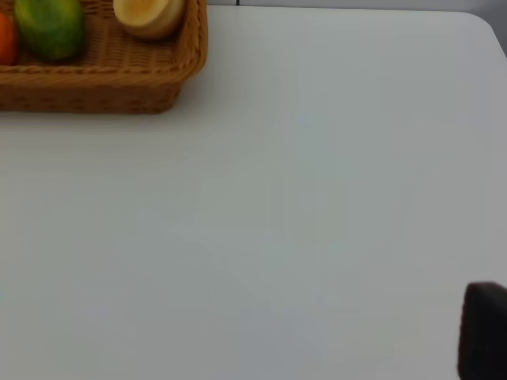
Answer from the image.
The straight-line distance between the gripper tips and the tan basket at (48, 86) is 15.2 inches.
